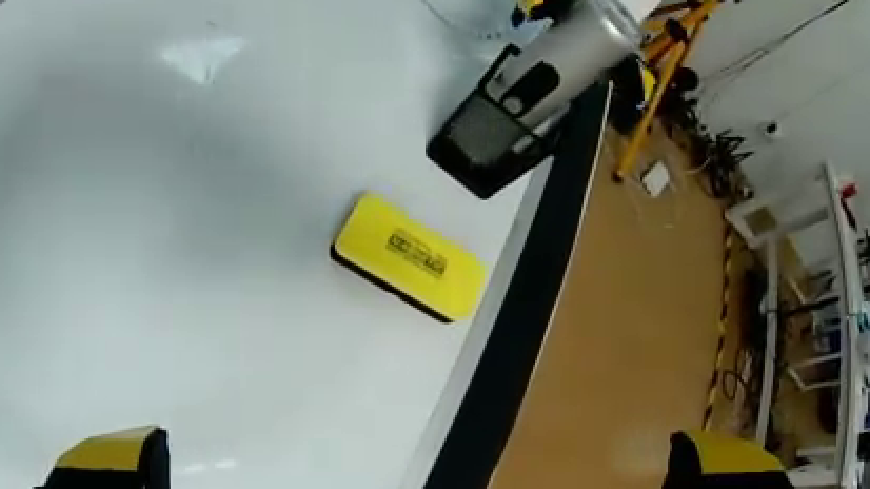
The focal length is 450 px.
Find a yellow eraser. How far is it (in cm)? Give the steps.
Pixel: (382, 245)
Edges: (345, 221), (477, 299)
Span in pixels = √((477 - 345)² + (299 - 221)²) = 153 px
True span ≈ 11.1 cm
Depth = focal length · true span / span in pixels = 450 · 11.1 / 153 = 32.6 cm
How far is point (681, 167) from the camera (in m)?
2.023
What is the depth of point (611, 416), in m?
1.359
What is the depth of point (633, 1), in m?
0.291
